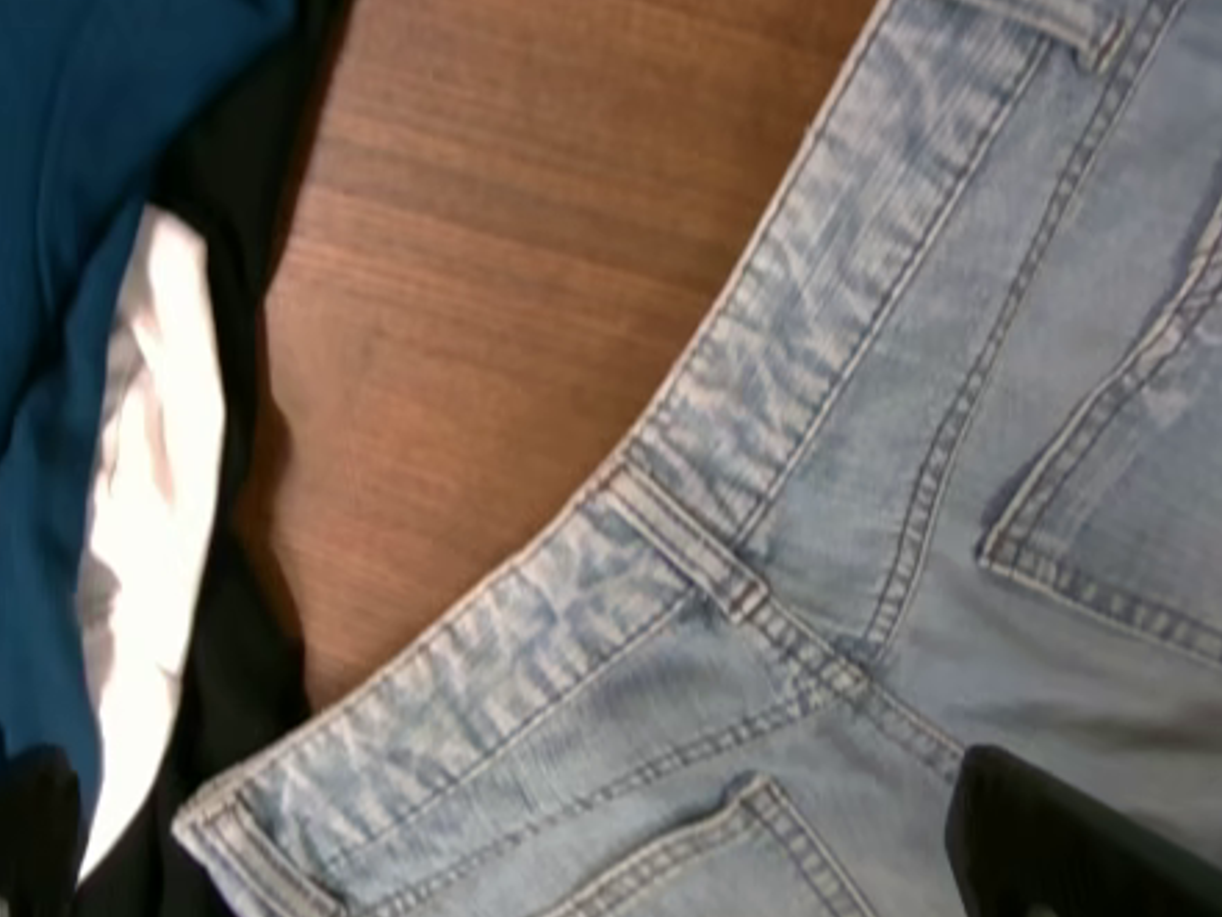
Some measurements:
To pick up the small white cloth, how wide is it across, in centimeters? About 3.0 cm.
Measure the straight-line distance from the stitched pocket at pixel [1206, 511] to the small white cloth at pixel [153, 488]. Use centimeters. About 28.5 cm.
Okay, and how long is the small white cloth, in centimeters? About 17.9 cm.
From this vantage point, how far off is the small white cloth, in centimeters? About 23.8 cm.
